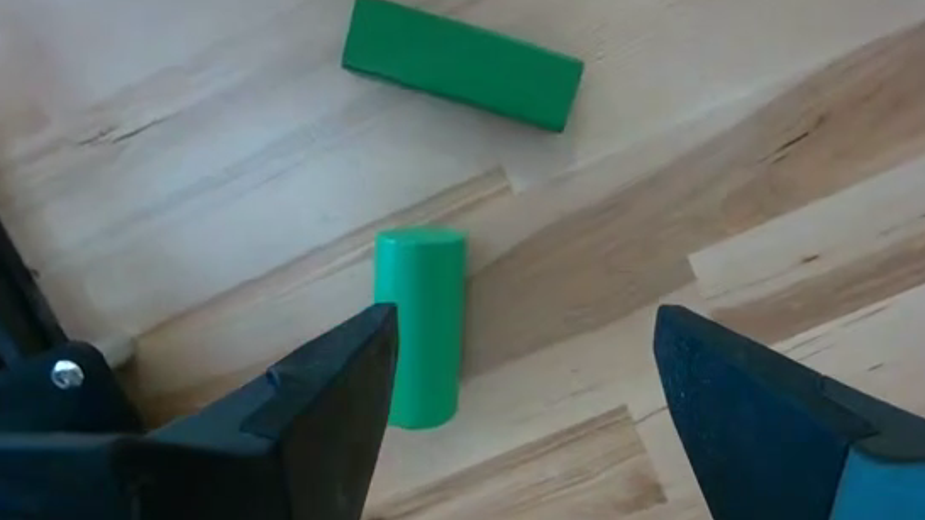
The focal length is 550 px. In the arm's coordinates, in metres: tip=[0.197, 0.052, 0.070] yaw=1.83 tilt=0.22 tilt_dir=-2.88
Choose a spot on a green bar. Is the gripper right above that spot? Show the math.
Green bar: pixel (443, 56)
Going straight down, the gripper lands at: (516, 258)
Offset right in the picture ≈ -0.024 m
Offset up in the picture ≈ 0.067 m
Picture right, in the arm's axes = (cos(yaw), sin(yaw)) = (cos(1.83), sin(1.83)) = (-0.256, 0.967)
Picture up, in the arm's axes = (-sin(yaw), cos(yaw)) = (-0.967, -0.256)
Move = offset right × picture right + offset up × picture up = -0.024 × (-0.256, 0.967) + 0.067 × (-0.967, -0.256) = (-0.059, -0.040) m
New position = tip + move = (0.197, 0.052) + (-0.059, -0.040) = (0.138, 0.012) m
Distance to move = √((-0.059)² + (-0.040)²) = 0.071 m
Lined up (within 0.02 m)? 0.071 ≥ 0.02, so no
